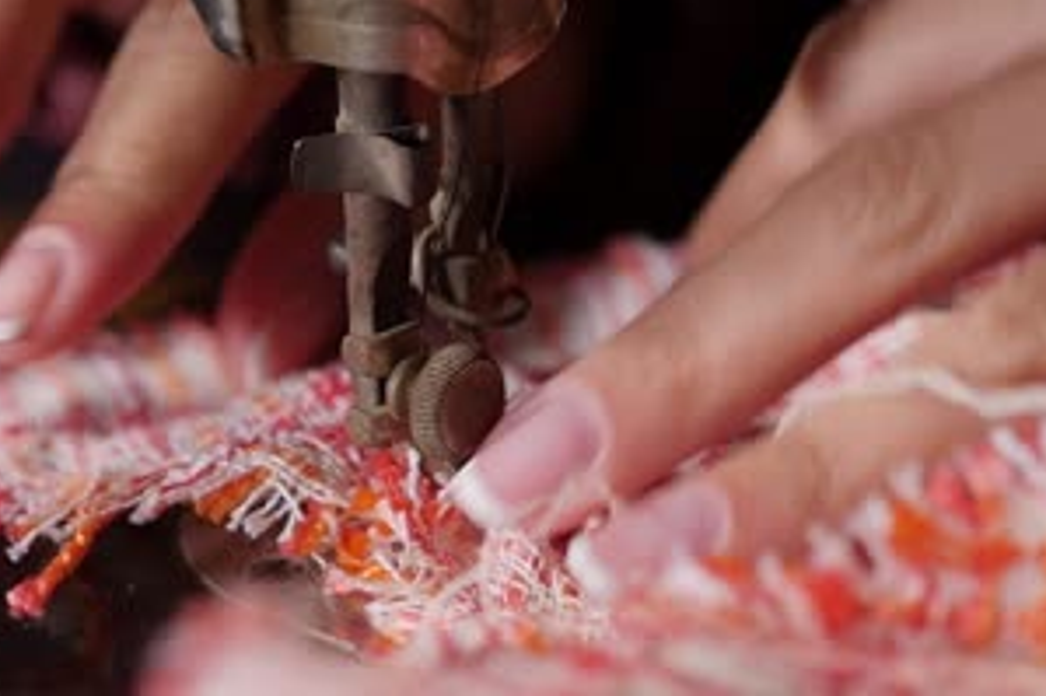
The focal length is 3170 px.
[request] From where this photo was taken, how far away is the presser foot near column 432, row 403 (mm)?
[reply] 281 mm
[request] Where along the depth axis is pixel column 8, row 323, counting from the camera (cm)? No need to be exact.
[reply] 32 cm
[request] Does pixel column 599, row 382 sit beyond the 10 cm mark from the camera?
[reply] yes
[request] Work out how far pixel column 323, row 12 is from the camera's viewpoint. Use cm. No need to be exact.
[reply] 27 cm
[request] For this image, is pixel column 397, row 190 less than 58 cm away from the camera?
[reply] yes
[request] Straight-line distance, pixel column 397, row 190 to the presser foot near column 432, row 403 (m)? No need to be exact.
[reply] 0.02 m
